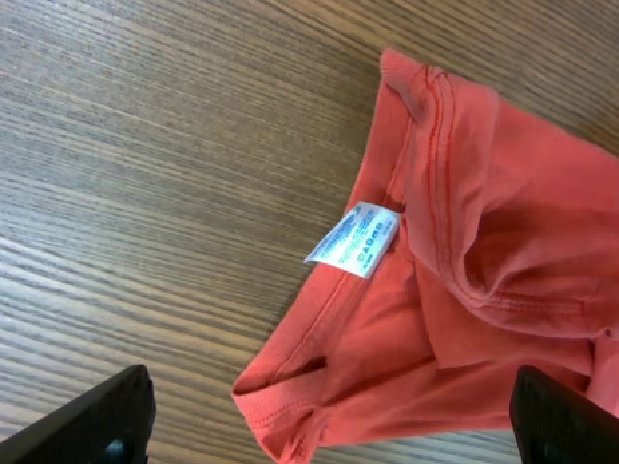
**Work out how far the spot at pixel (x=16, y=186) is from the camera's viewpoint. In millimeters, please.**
Roughly 173 millimeters

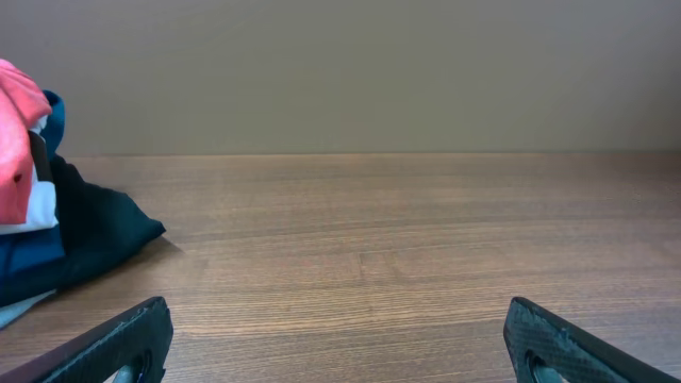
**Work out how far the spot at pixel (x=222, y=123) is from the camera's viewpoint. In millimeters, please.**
Roughly 580 millimeters

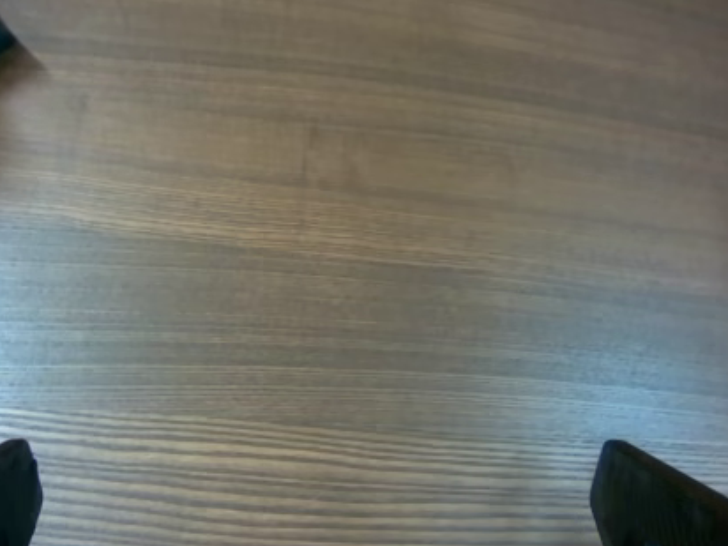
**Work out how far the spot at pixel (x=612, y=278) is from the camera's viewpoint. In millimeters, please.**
Roughly 474 millimeters

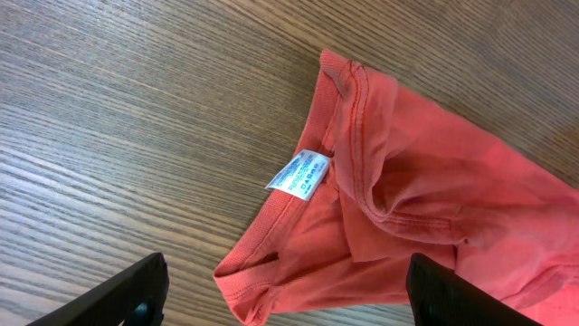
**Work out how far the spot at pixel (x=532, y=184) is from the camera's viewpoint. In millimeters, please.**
Roughly 219 millimeters

